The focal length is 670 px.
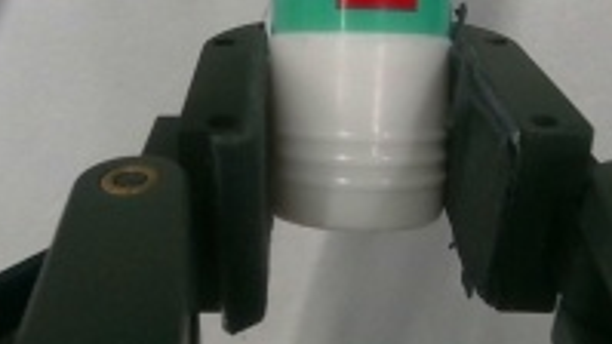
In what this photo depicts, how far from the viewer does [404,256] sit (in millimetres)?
147

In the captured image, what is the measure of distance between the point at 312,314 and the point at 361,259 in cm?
1.6

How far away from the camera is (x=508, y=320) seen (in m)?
0.142

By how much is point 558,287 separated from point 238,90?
48 millimetres

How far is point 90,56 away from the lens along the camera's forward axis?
164 millimetres

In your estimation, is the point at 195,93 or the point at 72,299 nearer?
the point at 72,299

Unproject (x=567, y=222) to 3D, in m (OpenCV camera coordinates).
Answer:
(0.032, 0.006, 0.081)

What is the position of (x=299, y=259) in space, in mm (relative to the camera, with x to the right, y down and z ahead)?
(-1, 19, 149)

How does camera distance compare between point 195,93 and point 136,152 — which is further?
point 136,152

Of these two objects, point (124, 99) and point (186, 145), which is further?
point (124, 99)

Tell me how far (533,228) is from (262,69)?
1.65 inches

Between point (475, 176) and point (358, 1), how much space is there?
28 mm

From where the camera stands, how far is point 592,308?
0.258 ft

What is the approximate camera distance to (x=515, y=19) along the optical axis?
0.503ft

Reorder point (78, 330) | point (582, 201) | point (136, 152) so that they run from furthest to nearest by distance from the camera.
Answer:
point (136, 152) > point (582, 201) > point (78, 330)

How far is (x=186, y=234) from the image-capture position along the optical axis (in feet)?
0.231

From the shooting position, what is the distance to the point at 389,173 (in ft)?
0.297

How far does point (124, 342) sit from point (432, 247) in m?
0.099

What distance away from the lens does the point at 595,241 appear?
7.6 cm

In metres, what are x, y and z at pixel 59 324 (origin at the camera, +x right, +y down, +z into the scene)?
(-0.021, 0.013, 0.059)

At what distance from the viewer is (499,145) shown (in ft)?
0.265

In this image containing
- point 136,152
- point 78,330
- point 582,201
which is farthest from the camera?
point 136,152
